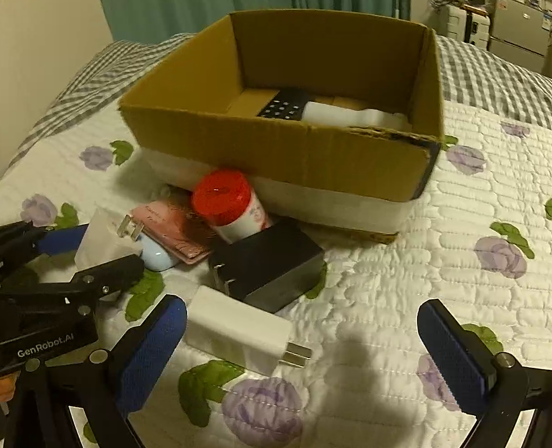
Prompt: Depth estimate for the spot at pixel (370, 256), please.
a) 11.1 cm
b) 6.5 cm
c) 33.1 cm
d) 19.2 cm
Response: d) 19.2 cm

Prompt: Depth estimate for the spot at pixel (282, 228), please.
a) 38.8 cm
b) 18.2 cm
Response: b) 18.2 cm

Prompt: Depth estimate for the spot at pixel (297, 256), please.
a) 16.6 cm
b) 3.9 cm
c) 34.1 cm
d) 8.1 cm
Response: a) 16.6 cm

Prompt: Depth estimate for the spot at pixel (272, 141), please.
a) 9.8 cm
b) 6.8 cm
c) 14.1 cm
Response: c) 14.1 cm

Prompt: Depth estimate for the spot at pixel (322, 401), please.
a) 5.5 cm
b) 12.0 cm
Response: b) 12.0 cm

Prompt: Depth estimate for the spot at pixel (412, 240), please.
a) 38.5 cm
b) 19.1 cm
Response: b) 19.1 cm

